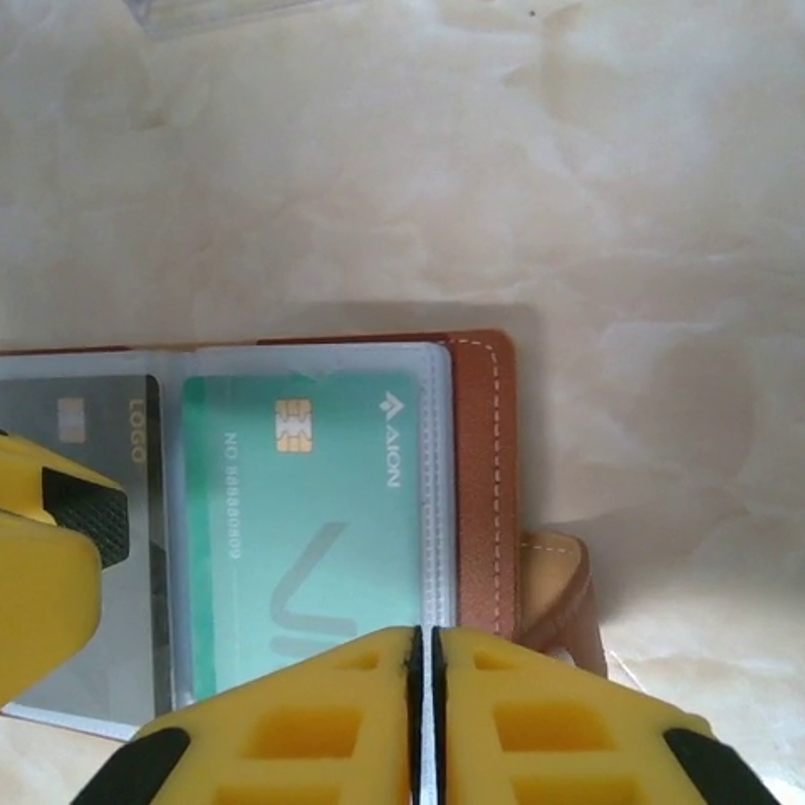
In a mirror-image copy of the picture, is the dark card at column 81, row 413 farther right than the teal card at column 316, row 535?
Yes.
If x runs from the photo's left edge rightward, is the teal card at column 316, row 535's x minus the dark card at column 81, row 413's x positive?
Yes.
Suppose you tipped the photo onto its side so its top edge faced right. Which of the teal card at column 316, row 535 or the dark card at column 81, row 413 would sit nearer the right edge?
The dark card.
